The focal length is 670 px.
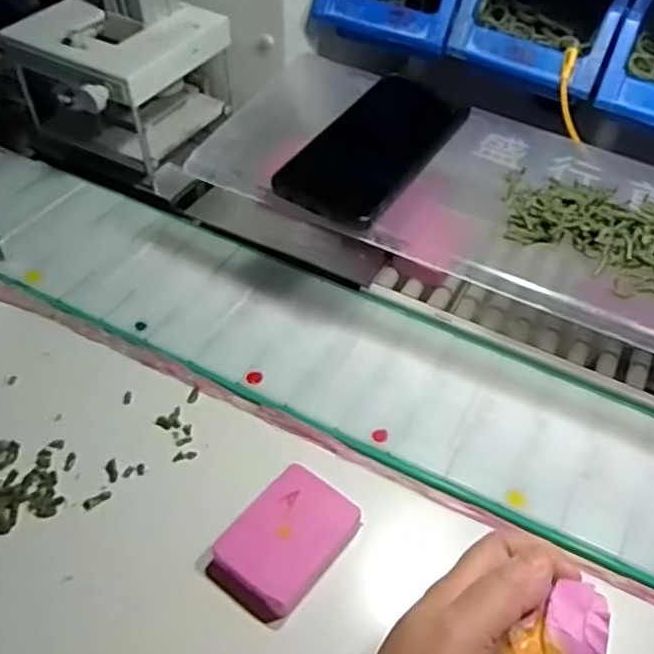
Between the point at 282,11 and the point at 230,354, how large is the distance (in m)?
0.303

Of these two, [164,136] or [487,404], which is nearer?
[487,404]

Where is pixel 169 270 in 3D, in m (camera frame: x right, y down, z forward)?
(-0.115, -0.044, 0.536)

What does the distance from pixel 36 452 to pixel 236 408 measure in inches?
4.67

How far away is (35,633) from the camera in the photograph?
38.2 centimetres

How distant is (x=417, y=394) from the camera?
1.490ft

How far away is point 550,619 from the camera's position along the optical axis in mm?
275

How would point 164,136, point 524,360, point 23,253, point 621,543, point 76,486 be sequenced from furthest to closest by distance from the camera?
point 164,136 → point 23,253 → point 524,360 → point 76,486 → point 621,543

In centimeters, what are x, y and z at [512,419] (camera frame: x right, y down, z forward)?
(12.8, 6.3, 44.3)

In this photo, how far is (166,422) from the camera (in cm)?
45.2

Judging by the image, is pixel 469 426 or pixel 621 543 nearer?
pixel 621 543

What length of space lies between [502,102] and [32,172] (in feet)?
1.537

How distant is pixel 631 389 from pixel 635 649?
0.177 meters

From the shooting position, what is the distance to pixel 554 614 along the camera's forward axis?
27.5cm

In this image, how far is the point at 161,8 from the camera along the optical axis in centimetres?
58.1

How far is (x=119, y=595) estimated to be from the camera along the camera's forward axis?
388 mm

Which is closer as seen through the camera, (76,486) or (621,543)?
(621,543)

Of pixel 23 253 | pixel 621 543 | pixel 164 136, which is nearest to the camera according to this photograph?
pixel 621 543

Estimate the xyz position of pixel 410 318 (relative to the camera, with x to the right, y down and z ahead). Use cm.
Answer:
(6.6, -0.7, 50.2)

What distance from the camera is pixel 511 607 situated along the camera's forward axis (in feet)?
0.874

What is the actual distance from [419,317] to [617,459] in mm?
175

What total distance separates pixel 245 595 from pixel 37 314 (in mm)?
259

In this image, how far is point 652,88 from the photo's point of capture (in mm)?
464
